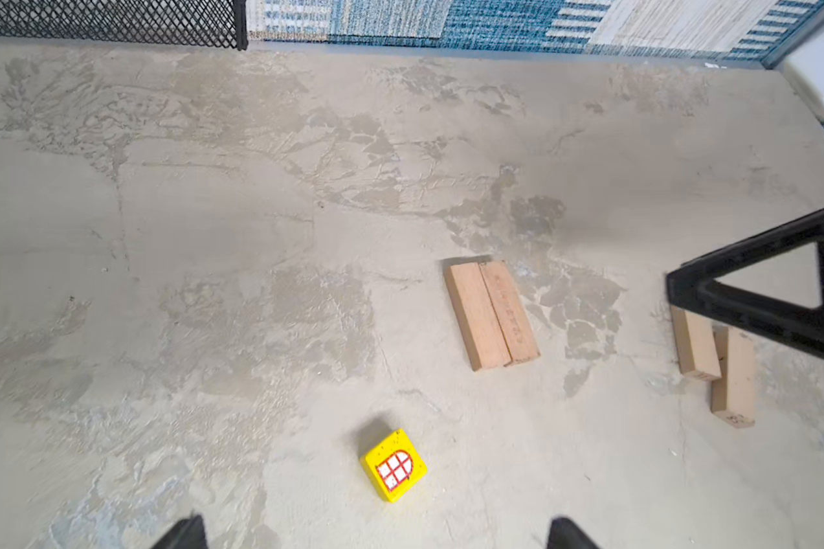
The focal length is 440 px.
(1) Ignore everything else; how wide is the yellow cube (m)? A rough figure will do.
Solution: Around 0.03 m
